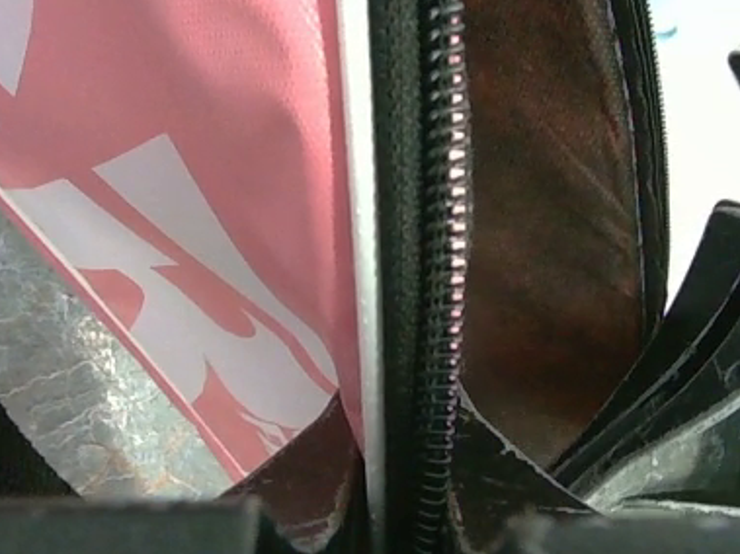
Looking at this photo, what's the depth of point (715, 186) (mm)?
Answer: 787 mm
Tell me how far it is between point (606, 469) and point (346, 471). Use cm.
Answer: 12.8 cm
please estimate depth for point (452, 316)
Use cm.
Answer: 7.9 cm
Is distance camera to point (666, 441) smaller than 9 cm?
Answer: no
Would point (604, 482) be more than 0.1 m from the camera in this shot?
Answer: yes
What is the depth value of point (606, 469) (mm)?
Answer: 195 mm
